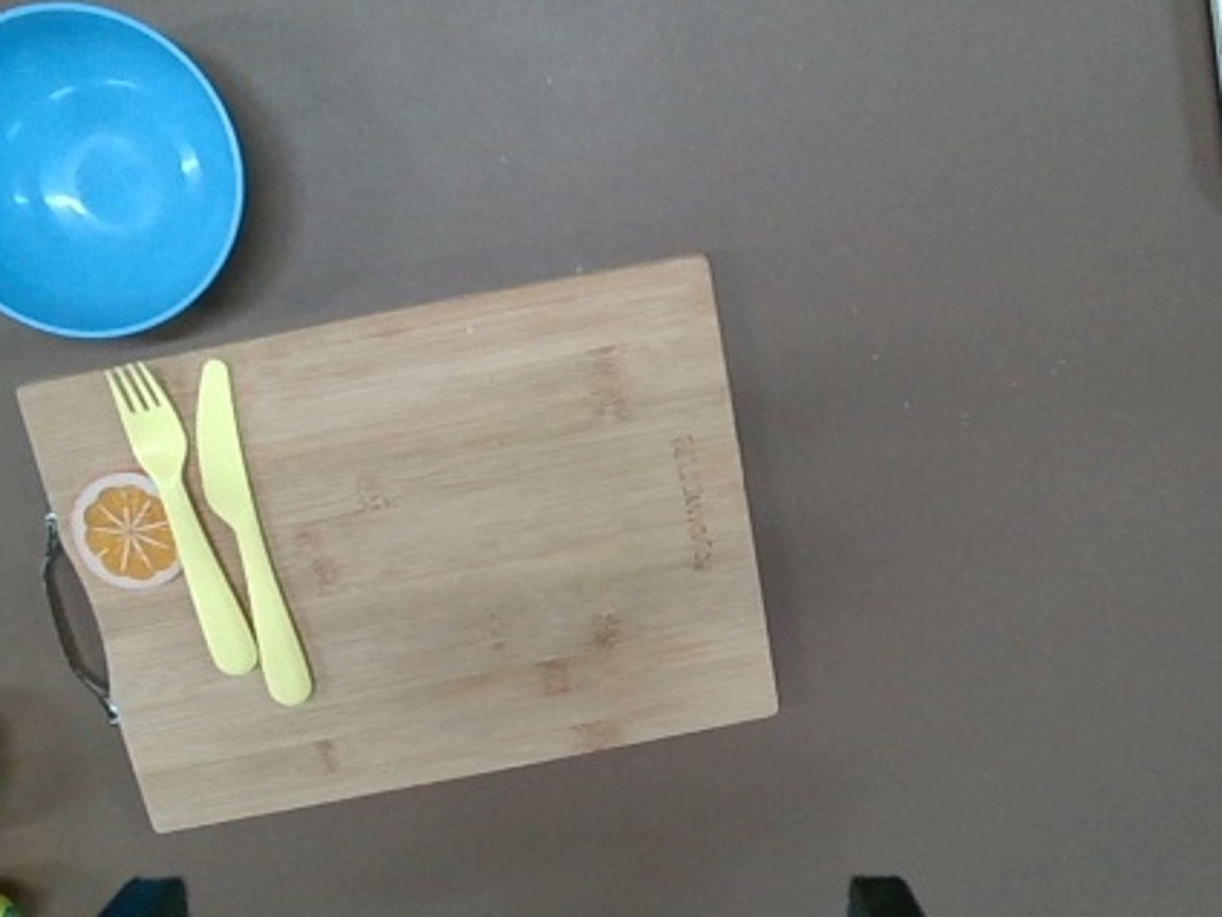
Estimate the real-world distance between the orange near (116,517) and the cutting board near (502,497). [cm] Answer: Roughly 18.4 cm.
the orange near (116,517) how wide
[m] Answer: Something like 0.047 m.
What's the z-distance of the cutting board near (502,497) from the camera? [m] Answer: It's about 0.541 m away.
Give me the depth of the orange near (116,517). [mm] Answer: Approximately 530 mm.
